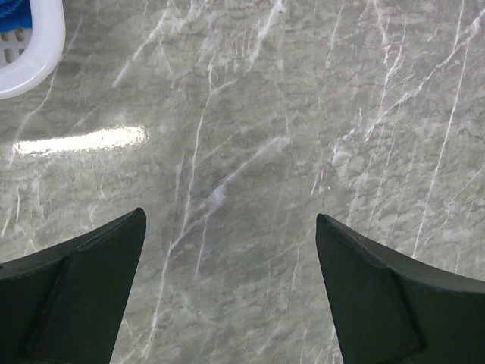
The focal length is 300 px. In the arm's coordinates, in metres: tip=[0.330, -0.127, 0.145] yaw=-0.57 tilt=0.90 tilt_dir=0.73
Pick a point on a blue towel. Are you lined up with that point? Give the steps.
Blue towel: at (16, 15)
Where the gripper would land if it went straight down: (191, 199)
Offset right in the picture ~ -0.126 m
Offset up in the picture ~ 0.132 m
Picture right, in the arm's axes = (cos(yaw), sin(yaw)) = (cos(-0.57), sin(-0.57)) = (0.842, -0.540)
Picture up, in the arm's axes = (-sin(yaw), cos(yaw)) = (0.540, 0.842)
Move = offset right * picture right + offset up * picture up = -0.126 * (0.842, -0.540) + 0.132 * (0.540, 0.842) = (-0.035, 0.179) m
Goal = tip + move = (0.330, -0.127) + (-0.035, 0.179) = (0.295, 0.052) m
Distance to move = sqrt((-0.035)**2 + 0.179**2) = 0.182 m
Lined up (within 0.02 m)? 0.182 >= 0.02, so no
